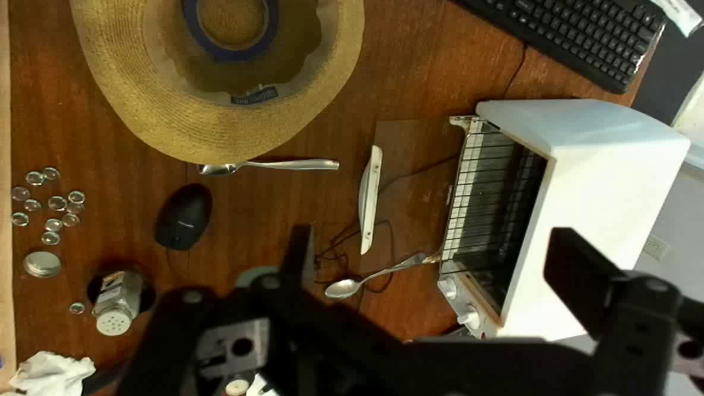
Measured point to point, the point at [70, 98] and the keyboard near [556, 21] are 673 millimetres apart.
Measured point to point, the mouse near [185, 218] and the straw hat near [211, 127] are 190 millimetres apart.
Measured point to point, the toaster oven near [609, 176] and the small dark bowl near [94, 286] are 736 millimetres apart.
Measured point to point, the point at [594, 87] and the round grey lid near [41, 264] are 912 millimetres apart.
Measured point to point, the point at [615, 190] and the point at [128, 202] are 687 millimetres apart.
Measured point to point, the point at [439, 363] and the point at [13, 27] are 592 millimetres apart.
Of the small dark bowl near [94, 286] and the straw hat near [211, 127], the shallower in depth is the straw hat.
